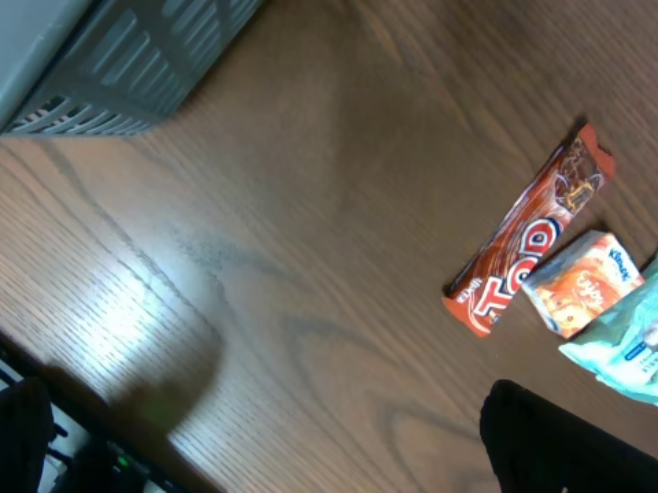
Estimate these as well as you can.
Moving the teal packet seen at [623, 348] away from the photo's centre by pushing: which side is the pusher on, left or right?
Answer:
Left
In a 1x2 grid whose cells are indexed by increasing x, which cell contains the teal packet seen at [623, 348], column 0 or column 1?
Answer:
Column 1
